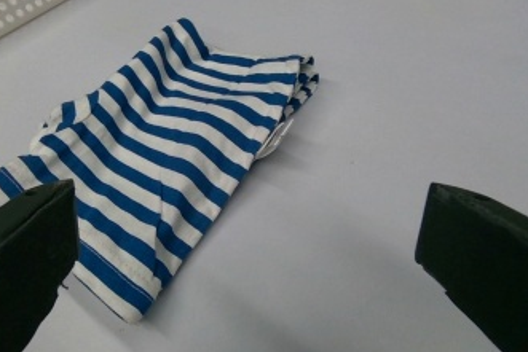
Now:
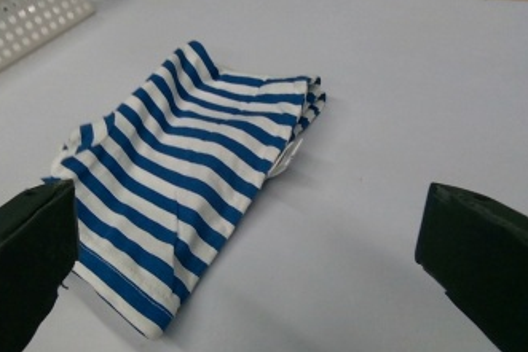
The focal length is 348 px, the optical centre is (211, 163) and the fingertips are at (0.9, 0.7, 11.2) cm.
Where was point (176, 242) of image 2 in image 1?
[159, 224]
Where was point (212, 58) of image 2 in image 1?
[203, 37]
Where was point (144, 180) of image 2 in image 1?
[127, 160]
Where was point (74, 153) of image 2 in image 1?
[54, 131]
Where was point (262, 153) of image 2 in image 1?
[251, 134]
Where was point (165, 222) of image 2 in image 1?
[148, 203]
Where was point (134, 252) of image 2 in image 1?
[114, 233]
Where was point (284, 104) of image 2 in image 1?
[275, 83]
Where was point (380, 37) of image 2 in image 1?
[376, 19]
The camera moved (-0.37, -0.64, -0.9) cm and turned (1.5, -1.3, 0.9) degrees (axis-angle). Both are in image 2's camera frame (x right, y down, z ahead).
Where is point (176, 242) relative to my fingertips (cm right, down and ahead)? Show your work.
Match in image 1: (159, 224)
Lens distortion: small
Without the rotation = (159, 224) rotated by (-1.5, 1.3, -0.9) degrees = (168, 234)
Shift in x = 168 − 176 = -8 px, too small to triangulate
Estimated depth ≈ 19.2 cm
Right of the camera = (x − centre x) × depth ÷ focal length = (176 − 211) × 19.2 ÷ 348 = -1.9 cm
Down from the camera = (y − centre y) × depth ÷ focal length = (242 − 163) × 19.2 ÷ 348 = 4.4 cm
Offset = (right, down, depth) − fingertips = (-1.9, 4.4, 19.2) − (0.9, 0.7, 11.2) = (-2.8, 3.7, 8.0) cm
Is that point where the fingertips would close? no
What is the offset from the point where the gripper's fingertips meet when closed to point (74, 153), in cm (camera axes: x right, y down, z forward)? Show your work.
Match in image 1: (54, 131)
Lens distortion: small
Without the rotation = (54, 131) rotated by (-1.5, 1.3, -0.9) degrees = (63, 143)
Shift in x = 63 − 74 = -11 px
Pixels from centre = 63 − 211 = -148 px
Depth = (focal length × move right − pixels from centre × move ahead) ÷ shift = (348 × (-0.37) − (-148) × (-0.9)) ÷ (-11) = (-128.76 − 133.2) ÷ (-11) = -261.96 ÷ (-11) = 23.8 cm
Right of the camera = (x − centre x) × depth ÷ focal length = (74 − 211) × 23.8 ÷ 348 = -9.4 cm
Down from the camera = (y − centre y) × depth ÷ focal length = (153 − 163) × 23.8 ÷ 348 = -0.7 cm
Offset = (right, down, depth) − fingertips = (-9.4, -0.7, 23.8) − (0.9, 0.7, 11.2) = (-10.3, -1.4, 12.6) cm
Is that point where the fingertips would close? no
